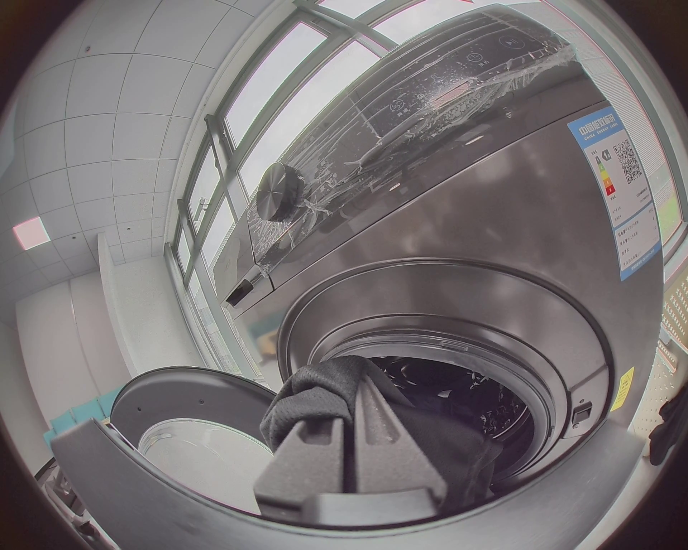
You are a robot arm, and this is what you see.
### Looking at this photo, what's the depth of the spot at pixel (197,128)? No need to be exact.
1.41 m.

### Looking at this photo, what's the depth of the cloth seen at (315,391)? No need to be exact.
0.06 m.

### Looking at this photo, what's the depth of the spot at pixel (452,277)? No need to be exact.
0.13 m.

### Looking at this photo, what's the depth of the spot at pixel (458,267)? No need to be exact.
0.12 m.

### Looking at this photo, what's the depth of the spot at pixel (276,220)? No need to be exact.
0.18 m.

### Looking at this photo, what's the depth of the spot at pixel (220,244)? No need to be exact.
1.88 m.

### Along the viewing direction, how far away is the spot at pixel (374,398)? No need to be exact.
0.06 m.

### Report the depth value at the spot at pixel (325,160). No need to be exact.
0.14 m.

